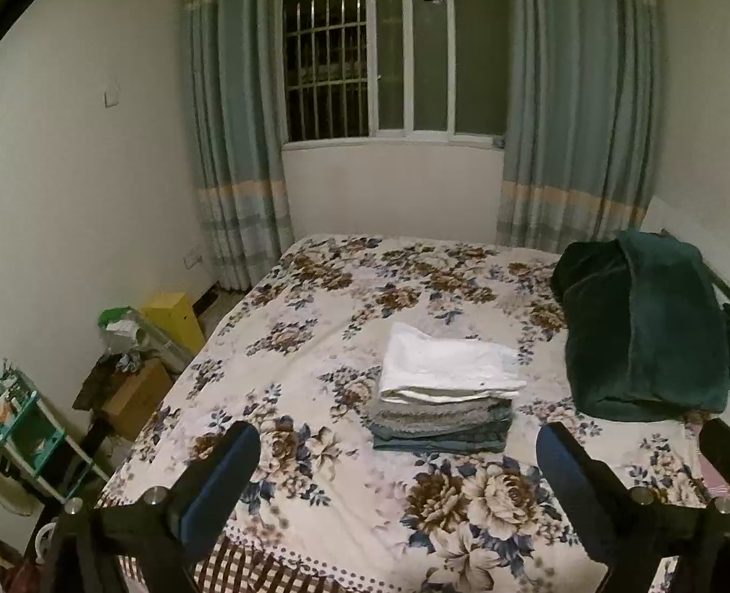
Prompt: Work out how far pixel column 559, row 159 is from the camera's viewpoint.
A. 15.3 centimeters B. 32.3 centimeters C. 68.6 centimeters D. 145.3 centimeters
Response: D

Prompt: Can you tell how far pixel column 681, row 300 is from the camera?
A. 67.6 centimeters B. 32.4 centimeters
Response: A

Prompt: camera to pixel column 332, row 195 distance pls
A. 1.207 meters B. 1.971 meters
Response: B

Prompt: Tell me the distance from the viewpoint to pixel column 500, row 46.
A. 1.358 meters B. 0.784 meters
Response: A

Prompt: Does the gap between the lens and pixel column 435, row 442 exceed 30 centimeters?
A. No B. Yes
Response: B

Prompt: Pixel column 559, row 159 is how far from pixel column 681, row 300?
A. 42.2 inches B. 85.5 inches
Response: A

